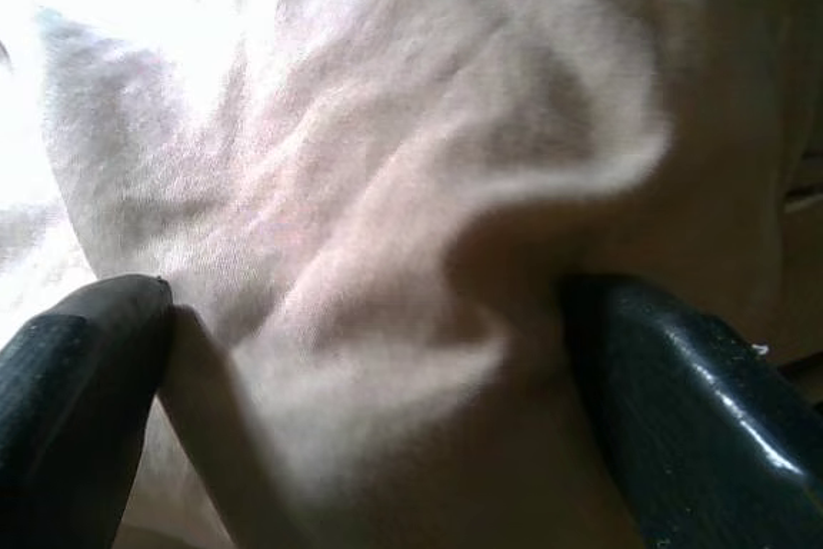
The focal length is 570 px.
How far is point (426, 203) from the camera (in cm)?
8.9
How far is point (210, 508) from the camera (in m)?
0.105
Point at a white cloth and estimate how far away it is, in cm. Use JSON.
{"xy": [360, 133], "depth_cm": 9.9}
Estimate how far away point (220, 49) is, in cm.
12.4
